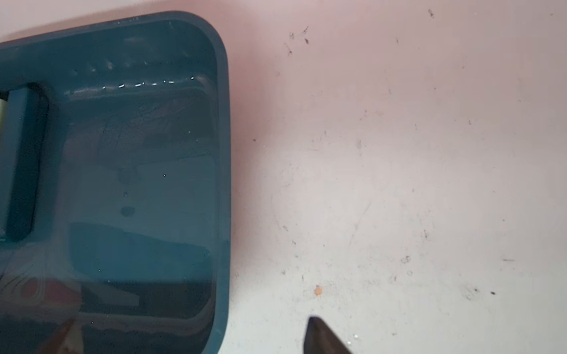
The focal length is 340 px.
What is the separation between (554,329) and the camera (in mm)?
261

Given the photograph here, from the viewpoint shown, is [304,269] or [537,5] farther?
[537,5]

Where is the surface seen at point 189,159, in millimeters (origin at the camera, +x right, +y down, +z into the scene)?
(-86, -15, 293)

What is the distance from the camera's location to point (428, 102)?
0.958ft

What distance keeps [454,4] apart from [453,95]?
0.075 meters

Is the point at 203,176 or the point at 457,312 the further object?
the point at 203,176

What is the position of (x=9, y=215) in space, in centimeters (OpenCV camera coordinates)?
(-25.2, 3.5, 26.4)

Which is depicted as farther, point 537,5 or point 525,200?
point 537,5

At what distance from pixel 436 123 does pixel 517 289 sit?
11.1 cm

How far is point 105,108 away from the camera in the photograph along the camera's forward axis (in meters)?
0.307

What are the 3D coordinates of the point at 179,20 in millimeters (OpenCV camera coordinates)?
(-80, -114, 241)

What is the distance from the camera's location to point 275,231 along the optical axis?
27.8 cm

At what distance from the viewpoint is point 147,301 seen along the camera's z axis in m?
0.271

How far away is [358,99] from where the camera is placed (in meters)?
0.296

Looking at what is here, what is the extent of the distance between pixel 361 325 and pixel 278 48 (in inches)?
8.52

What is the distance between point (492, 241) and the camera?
272 mm

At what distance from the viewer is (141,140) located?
0.298m

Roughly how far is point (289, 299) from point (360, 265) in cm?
5.7

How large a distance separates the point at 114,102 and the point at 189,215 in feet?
0.450

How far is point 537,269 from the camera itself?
0.267m

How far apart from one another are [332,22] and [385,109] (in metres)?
0.088
